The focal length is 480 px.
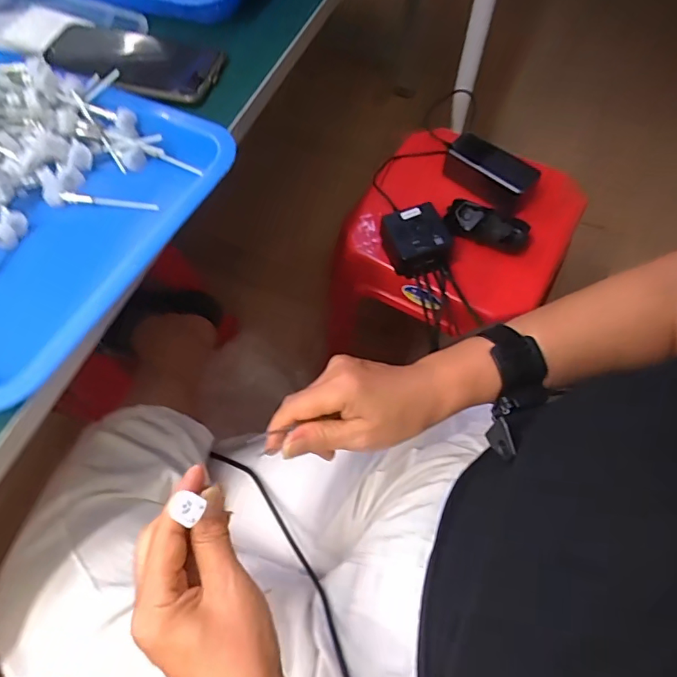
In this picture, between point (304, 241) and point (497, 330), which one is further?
point (304, 241)

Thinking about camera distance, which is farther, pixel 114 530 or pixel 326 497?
pixel 326 497

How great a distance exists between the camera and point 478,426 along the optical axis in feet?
1.482

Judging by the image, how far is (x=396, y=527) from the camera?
1.271 ft

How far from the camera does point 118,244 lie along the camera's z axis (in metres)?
0.373

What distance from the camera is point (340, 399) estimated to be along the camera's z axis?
0.337 meters

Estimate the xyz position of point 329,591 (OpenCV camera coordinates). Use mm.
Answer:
(-8, 209, 401)

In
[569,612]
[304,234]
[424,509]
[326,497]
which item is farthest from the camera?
[304,234]

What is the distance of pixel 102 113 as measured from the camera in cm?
38.7

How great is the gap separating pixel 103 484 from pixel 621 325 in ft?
1.413

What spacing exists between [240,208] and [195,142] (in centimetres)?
58.5

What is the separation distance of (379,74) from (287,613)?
1.285 meters

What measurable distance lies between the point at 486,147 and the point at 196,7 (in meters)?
0.388

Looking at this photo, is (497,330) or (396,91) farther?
(396,91)

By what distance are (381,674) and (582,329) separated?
0.286 metres

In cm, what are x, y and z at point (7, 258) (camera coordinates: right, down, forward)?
(-24.6, -6.0, 36.0)

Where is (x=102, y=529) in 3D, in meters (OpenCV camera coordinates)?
(-0.185, 0.150, 0.380)

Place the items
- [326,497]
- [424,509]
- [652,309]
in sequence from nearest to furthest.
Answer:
[652,309] → [424,509] → [326,497]

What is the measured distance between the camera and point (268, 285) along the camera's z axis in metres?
1.116

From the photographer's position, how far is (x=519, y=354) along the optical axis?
363 millimetres

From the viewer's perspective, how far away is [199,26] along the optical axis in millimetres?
491

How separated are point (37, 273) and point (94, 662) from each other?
0.919 feet

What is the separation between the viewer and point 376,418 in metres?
0.341
